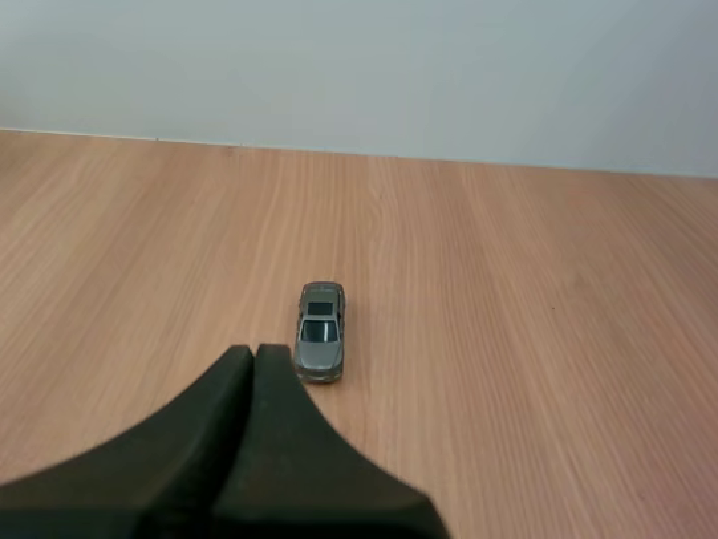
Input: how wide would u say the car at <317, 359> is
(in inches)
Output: 1.0 inches
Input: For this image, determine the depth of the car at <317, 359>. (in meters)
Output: 0.266 meters
